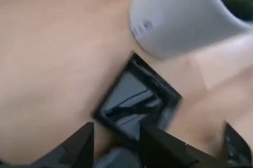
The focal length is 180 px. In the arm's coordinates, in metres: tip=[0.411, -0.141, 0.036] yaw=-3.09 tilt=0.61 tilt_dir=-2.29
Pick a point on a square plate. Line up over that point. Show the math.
Square plate: at (139, 104)
Where the gripper would land: (98, 128)
Error right in the picture ≈ 0.035 m
Error up in the picture ≈ 0.018 m
Picture right, in the arm's axes = (cos(yaw), sin(yaw)) = (cos(-3.09), sin(-3.09)) = (-0.999, -0.052)
Picture up, in the arm's axes = (-sin(yaw), cos(yaw)) = (0.052, -0.999)
Move = error right × picture right + error up × picture up = 0.035 × (-0.999, -0.052) + 0.018 × (0.052, -0.999) = (-0.034, -0.020) m
Target = tip + move = (0.411, -0.141) + (-0.034, -0.020) = (0.377, -0.161) m
Length of the move = √((-0.034)² + (-0.020)²) = 0.039 m
Lined up to begin with (within 0.02 m)? 0.039 ≥ 0.02, so no
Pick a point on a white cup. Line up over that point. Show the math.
White cup: at (183, 27)
Where the gripper would land: (98, 128)
Error right in the picture ≈ 0.042 m
Error up in the picture ≈ 0.068 m
Picture right, in the arm's axes = (cos(yaw), sin(yaw)) = (cos(-3.09), sin(-3.09)) = (-0.999, -0.052)
Picture up, in the arm's axes = (-sin(yaw), cos(yaw)) = (0.052, -0.999)
Move = error right × picture right + error up × picture up = 0.042 × (-0.999, -0.052) + 0.068 × (0.052, -0.999) = (-0.038, -0.070) m
Target = tip + move = (0.411, -0.141) + (-0.038, -0.070) = (0.373, -0.211) m
Length of the move = √((-0.038)² + (-0.070)²) = 0.080 m
Lined up to begin with (within 0.02 m)? 0.080 ≥ 0.02, so no
